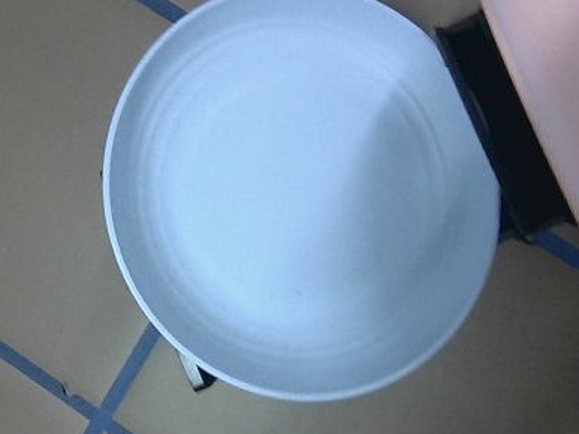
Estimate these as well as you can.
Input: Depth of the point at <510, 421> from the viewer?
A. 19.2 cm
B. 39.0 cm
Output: B
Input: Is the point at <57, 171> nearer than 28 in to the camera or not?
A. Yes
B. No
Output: A
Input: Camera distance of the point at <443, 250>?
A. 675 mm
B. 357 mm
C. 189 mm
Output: B
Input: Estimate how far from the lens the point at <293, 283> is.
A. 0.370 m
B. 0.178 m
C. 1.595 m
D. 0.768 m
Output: A
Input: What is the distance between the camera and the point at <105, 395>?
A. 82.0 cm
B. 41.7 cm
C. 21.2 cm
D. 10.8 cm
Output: B
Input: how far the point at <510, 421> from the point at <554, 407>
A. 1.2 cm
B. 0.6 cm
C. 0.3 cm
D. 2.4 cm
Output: D
